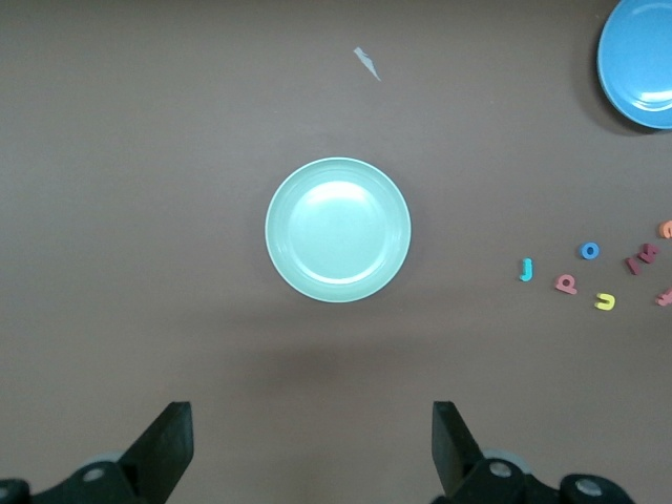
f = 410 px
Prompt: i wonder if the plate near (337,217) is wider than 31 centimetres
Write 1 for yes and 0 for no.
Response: 0

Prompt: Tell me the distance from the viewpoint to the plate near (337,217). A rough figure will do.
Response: About 57 centimetres

